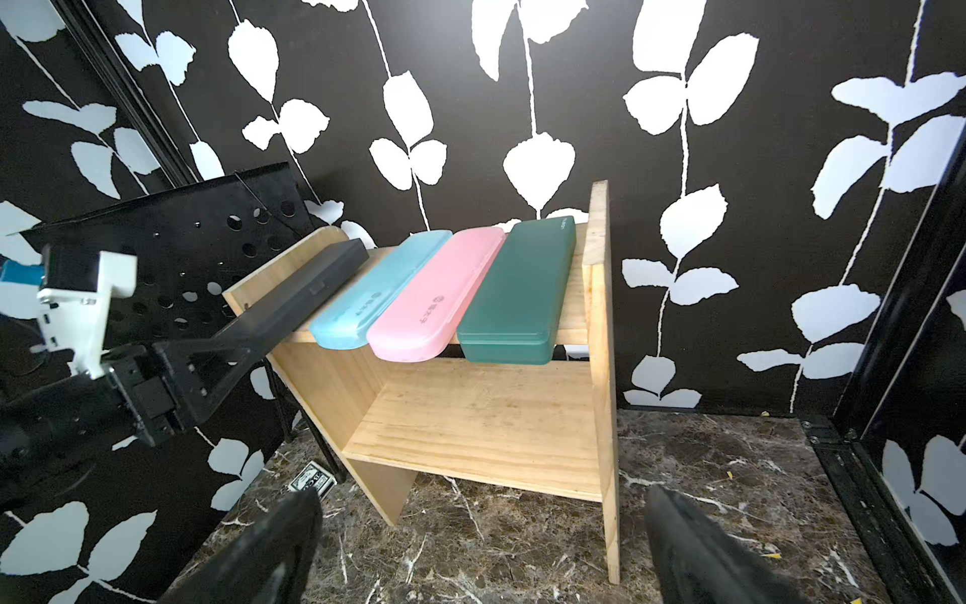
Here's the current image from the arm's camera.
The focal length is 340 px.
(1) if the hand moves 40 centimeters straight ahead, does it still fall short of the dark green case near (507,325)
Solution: No.
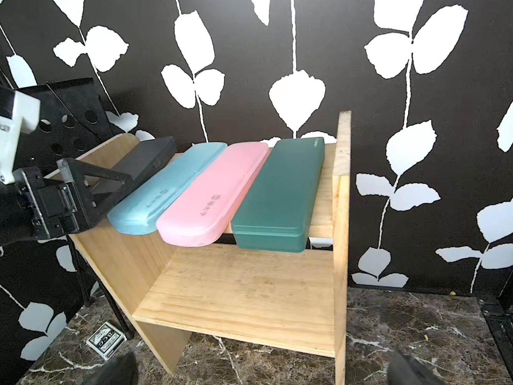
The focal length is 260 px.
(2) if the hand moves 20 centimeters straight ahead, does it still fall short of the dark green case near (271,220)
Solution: No.
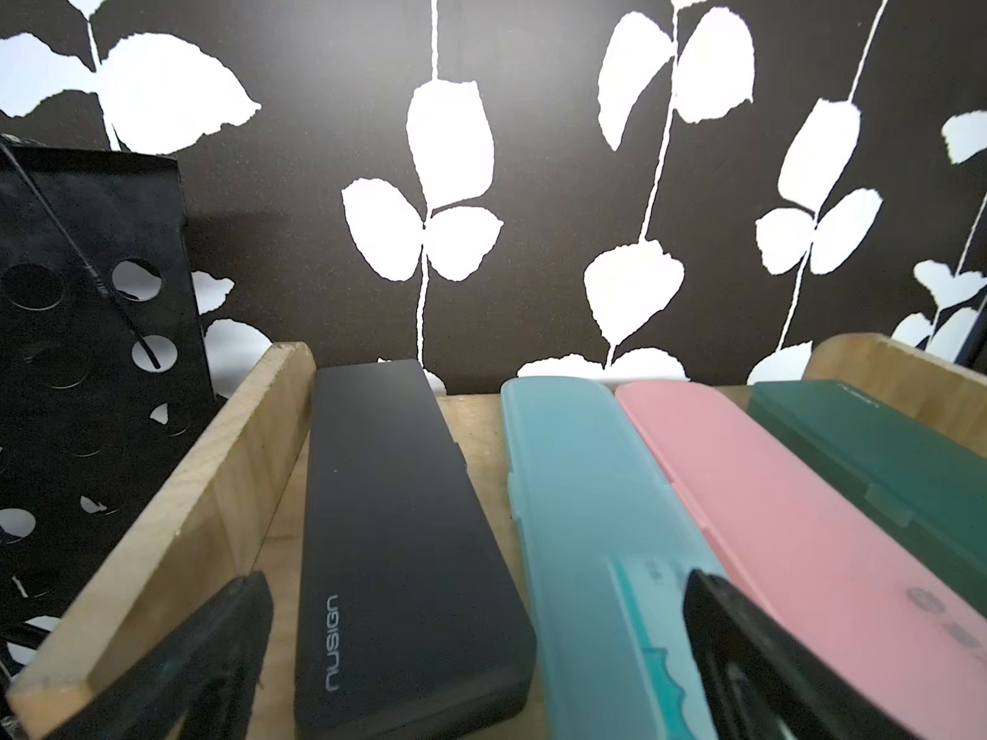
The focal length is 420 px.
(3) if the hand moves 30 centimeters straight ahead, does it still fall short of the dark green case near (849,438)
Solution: No.
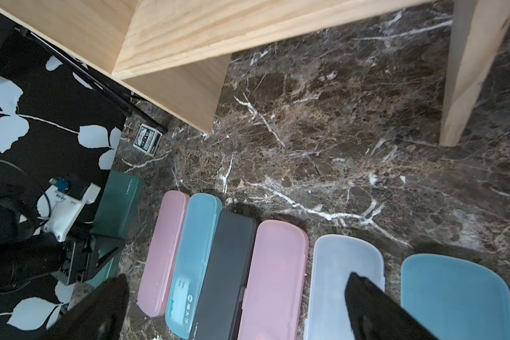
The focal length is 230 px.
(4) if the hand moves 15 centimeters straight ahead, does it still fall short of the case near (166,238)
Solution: Yes.
